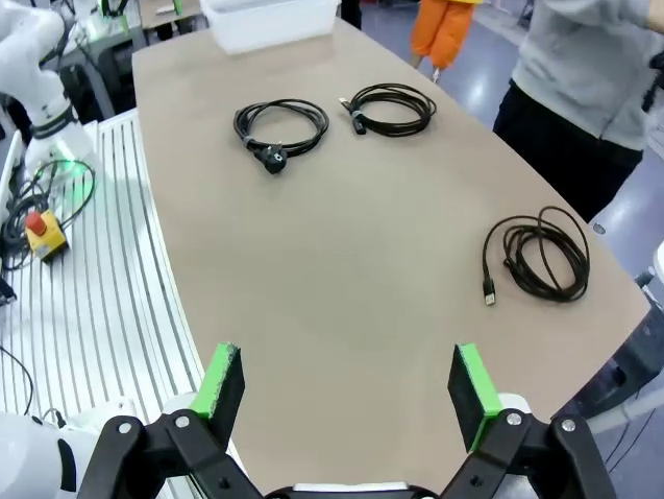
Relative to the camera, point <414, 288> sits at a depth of eighteen inches.
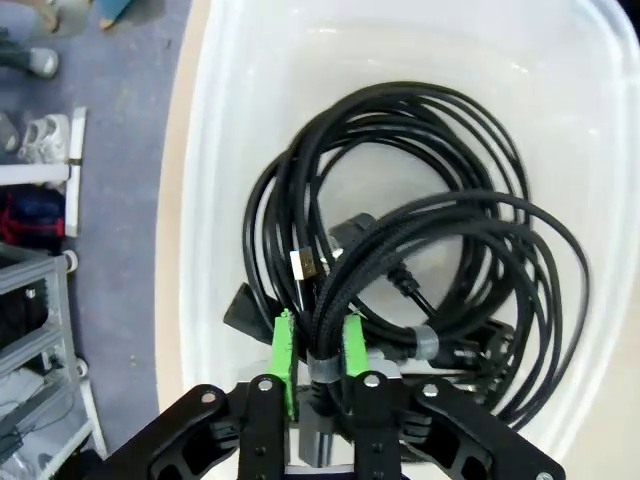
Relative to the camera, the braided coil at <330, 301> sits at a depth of five inches.
